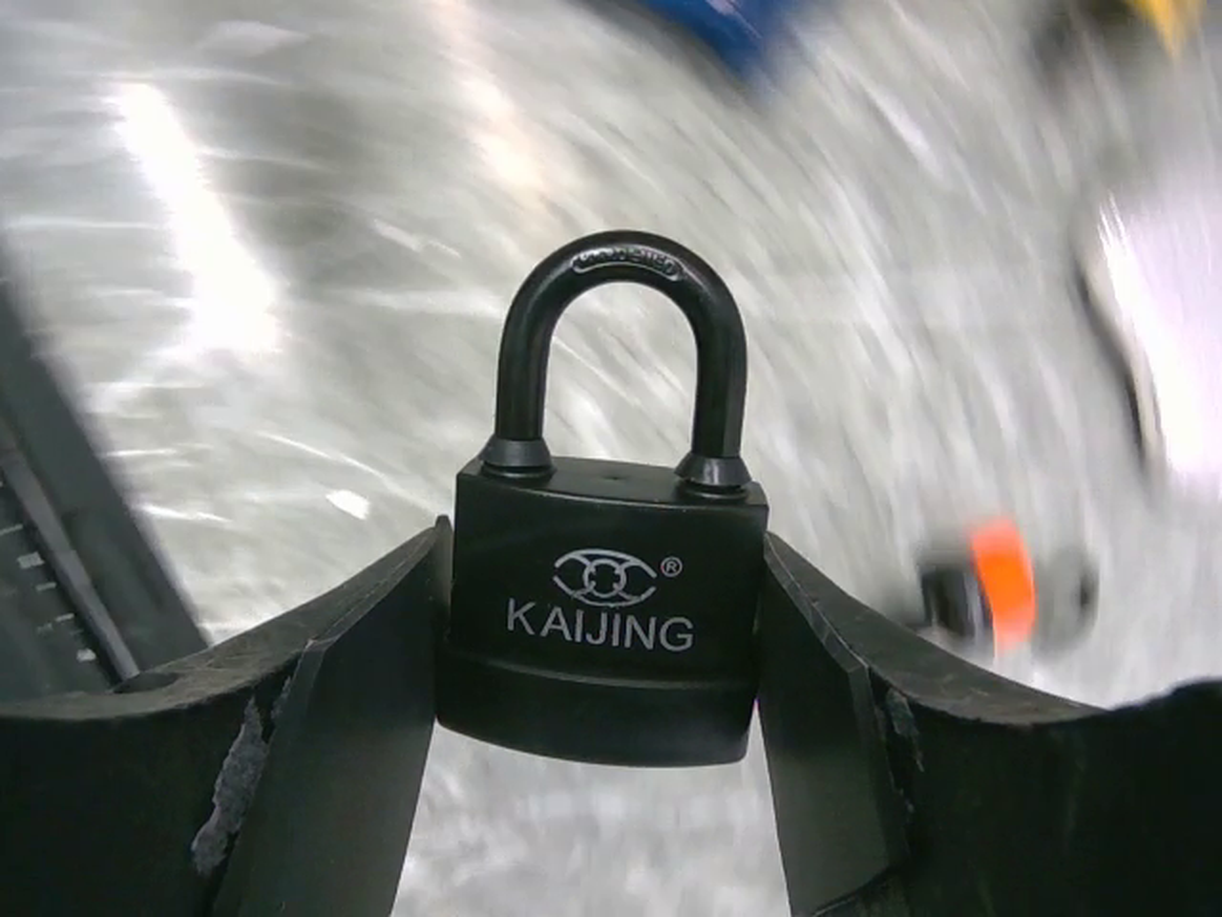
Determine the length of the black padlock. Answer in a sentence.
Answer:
It comes to about 8.6 centimetres.
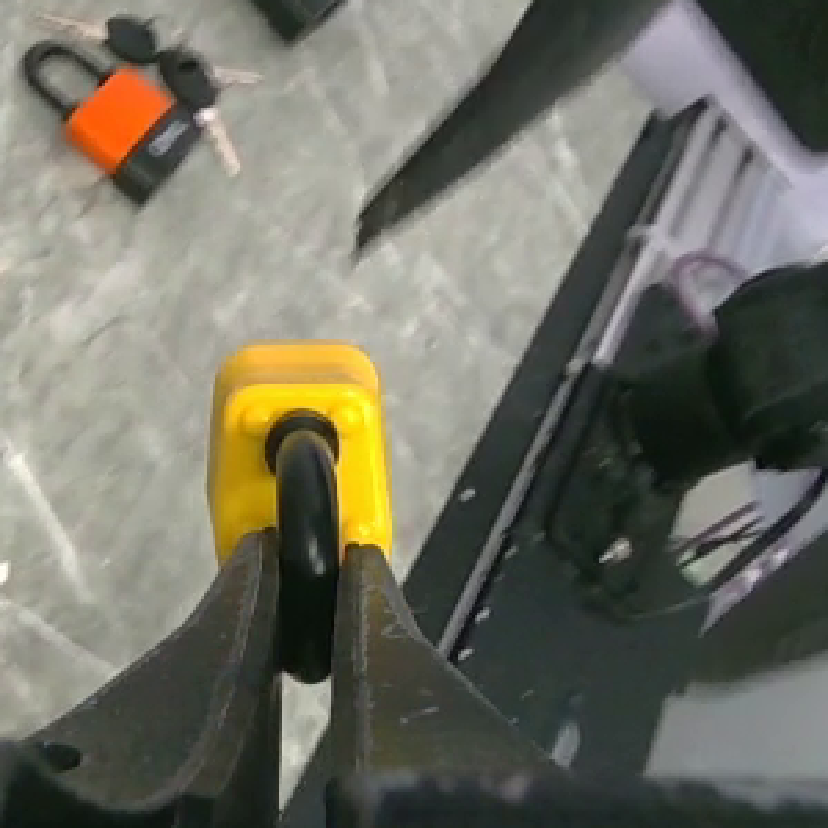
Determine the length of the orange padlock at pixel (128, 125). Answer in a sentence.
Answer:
It comes to about 7.7 centimetres.
